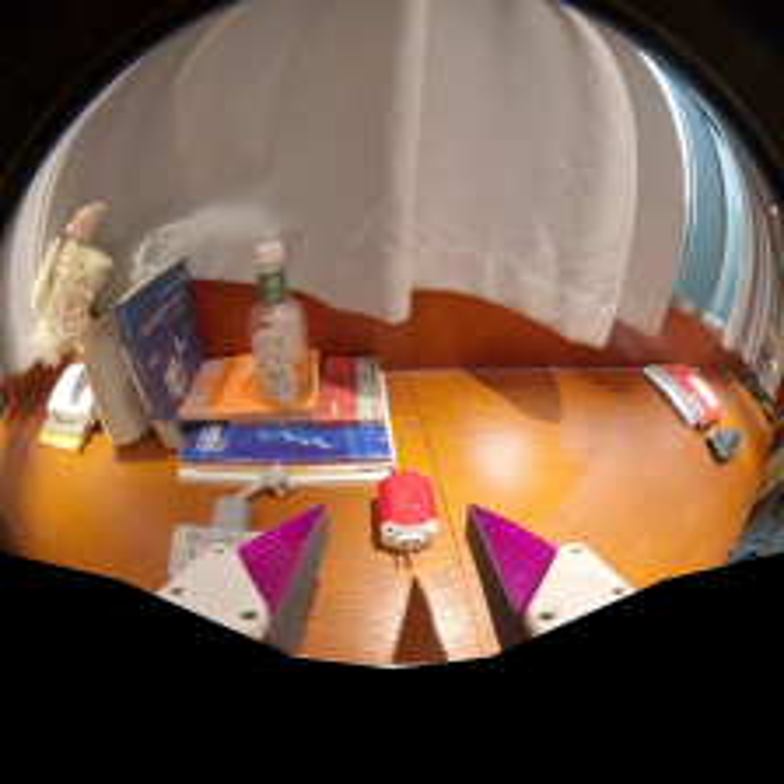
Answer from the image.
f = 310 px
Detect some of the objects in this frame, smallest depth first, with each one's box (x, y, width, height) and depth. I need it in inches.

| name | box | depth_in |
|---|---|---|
| red plug adapter | [378, 472, 60, 92] | 10.8 |
| blue book | [112, 259, 94, 189] | 11.7 |
| glass bottle | [248, 242, 64, 168] | 12.2 |
| blue book | [178, 424, 218, 45] | 14.1 |
| orange book | [178, 350, 140, 74] | 15.9 |

